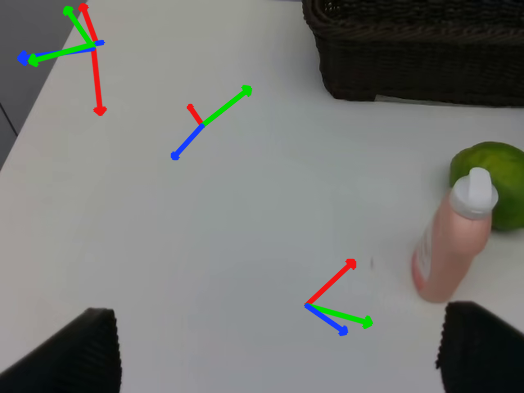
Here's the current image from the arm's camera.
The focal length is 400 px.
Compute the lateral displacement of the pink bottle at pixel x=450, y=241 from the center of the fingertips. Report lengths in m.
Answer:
Maybe 0.137m to the right.
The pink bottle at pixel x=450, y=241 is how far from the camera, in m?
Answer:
I'd say 0.300m.
